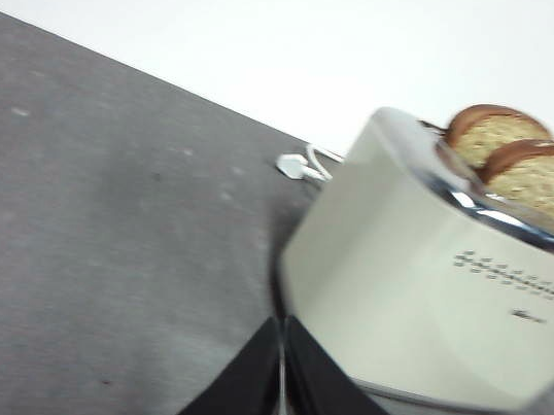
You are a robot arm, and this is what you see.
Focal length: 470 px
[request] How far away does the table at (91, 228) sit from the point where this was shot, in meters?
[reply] 0.381 meters
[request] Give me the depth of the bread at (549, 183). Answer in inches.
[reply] 12.3 inches
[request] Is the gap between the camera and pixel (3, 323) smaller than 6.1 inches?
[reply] No
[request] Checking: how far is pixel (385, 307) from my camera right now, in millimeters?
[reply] 311 millimeters
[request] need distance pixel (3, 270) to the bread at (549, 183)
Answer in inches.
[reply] 14.4 inches
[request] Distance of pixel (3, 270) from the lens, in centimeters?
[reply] 31.0 centimeters
